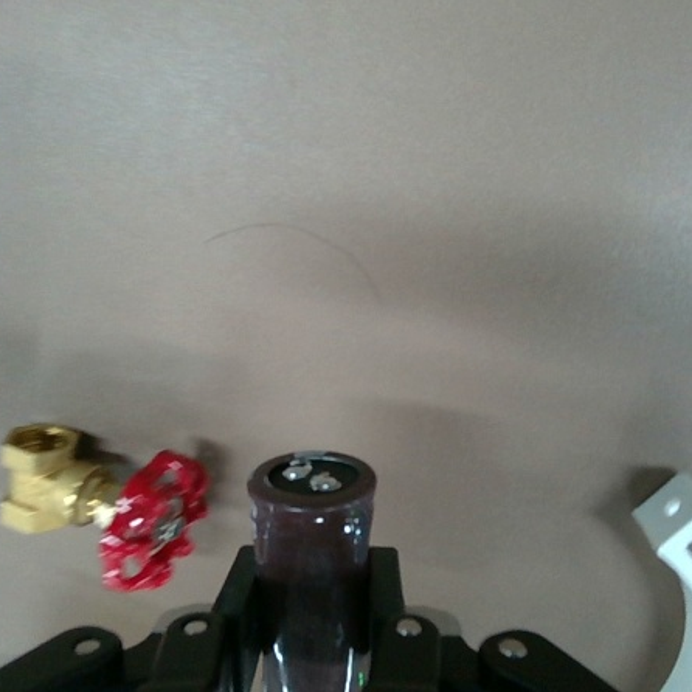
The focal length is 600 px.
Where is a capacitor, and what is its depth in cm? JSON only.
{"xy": [312, 497], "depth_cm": 13.1}
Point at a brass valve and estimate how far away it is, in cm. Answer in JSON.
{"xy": [58, 489], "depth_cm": 21.4}
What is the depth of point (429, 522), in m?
0.24
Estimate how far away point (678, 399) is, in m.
0.22
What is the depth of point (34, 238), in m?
0.21
